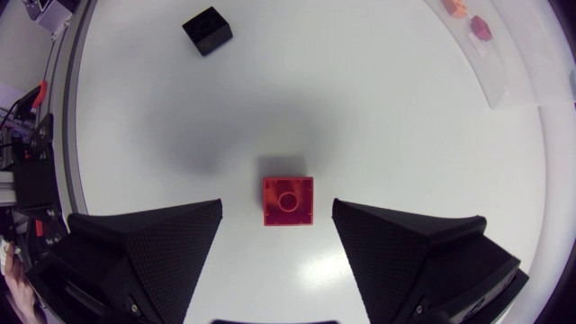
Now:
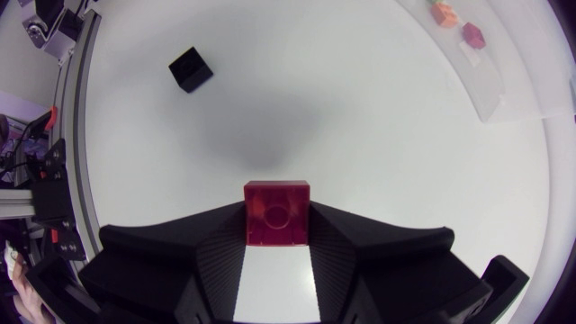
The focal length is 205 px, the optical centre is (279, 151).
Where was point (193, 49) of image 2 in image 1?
[211, 8]
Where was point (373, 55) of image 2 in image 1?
[396, 33]
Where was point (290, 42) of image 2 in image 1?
[315, 12]
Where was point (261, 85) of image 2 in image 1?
[287, 50]
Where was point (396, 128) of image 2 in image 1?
[422, 103]
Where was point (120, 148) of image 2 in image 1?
[116, 122]
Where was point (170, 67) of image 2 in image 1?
[184, 26]
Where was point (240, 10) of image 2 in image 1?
out of view
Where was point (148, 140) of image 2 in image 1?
[152, 110]
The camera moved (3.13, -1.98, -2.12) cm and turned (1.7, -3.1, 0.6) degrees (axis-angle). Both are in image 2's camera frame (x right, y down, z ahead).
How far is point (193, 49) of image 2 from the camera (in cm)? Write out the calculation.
Match in image 1: (211, 8)
Lens distortion: too large to triangulate
Estimated depth: about 16.6 cm
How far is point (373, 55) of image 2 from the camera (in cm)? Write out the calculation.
Match in image 1: (396, 33)
Lens distortion: too large to triangulate
Estimated depth: about 17.7 cm
